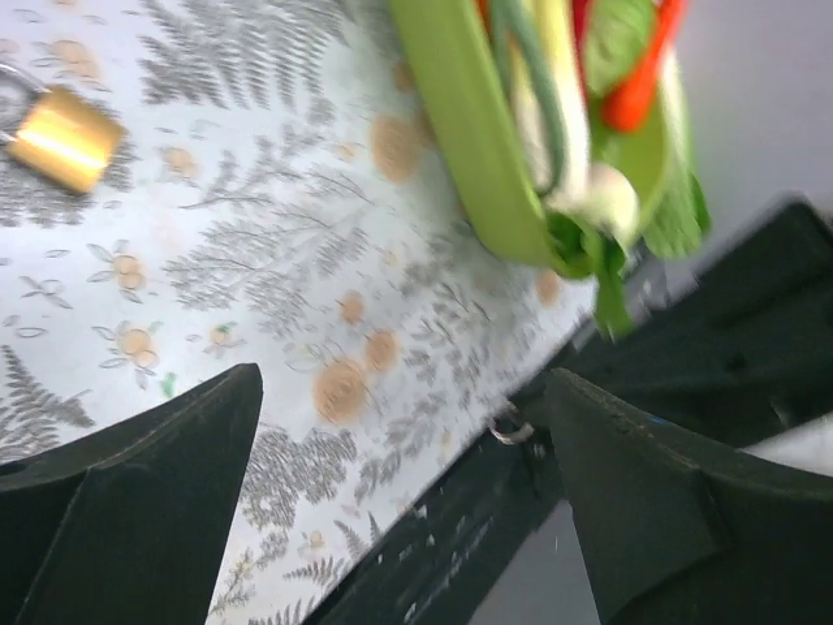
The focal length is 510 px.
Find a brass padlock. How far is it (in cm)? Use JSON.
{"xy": [65, 139], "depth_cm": 21.1}
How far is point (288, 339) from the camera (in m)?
0.301
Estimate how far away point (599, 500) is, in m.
0.108
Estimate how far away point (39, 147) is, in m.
0.206
